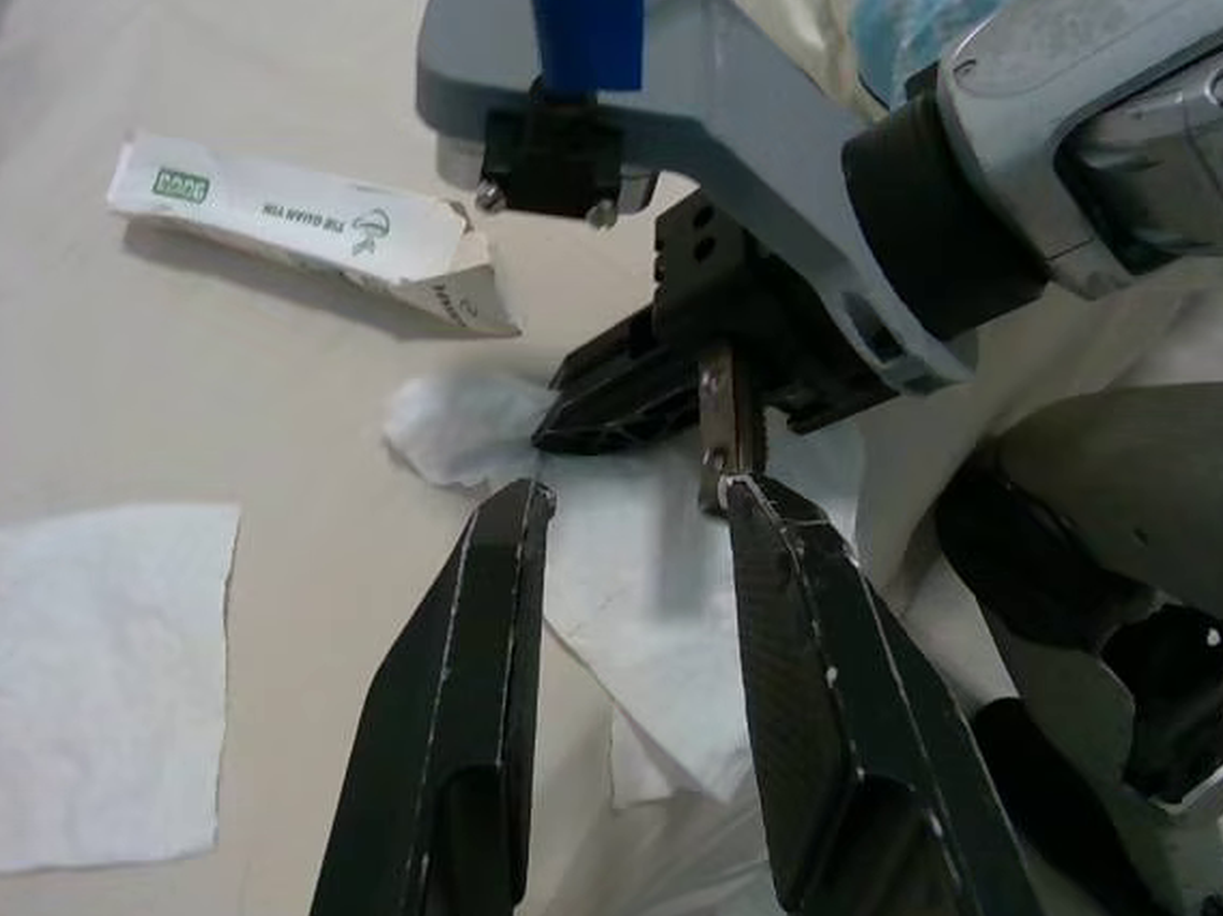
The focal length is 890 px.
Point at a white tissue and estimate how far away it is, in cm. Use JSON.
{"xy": [50, 661], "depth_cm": 24.8}
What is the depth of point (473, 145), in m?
0.161
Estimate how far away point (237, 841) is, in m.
0.218
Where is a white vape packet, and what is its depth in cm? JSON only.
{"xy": [403, 246], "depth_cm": 28.0}
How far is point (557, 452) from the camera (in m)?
0.257
